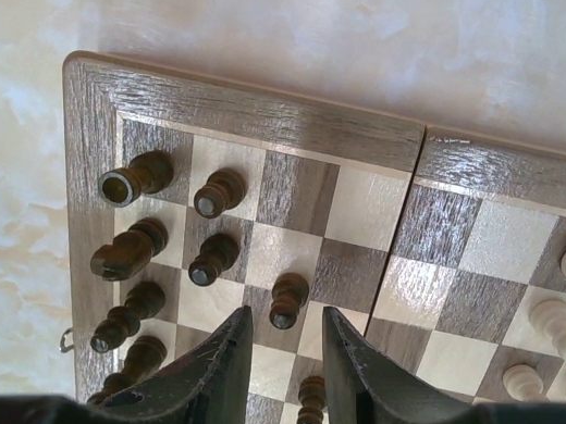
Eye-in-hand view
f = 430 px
Scanning sideways across the image, starting from which edge, right or left, would the chessboard located at (437,259) turn up sooner? Answer in JSON. -> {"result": "right"}
Placing a thin print of this photo face up on a lightbox and looking down, which side would the chessboard located at (437,259) appear on: right or left? Answer in JSON. -> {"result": "right"}
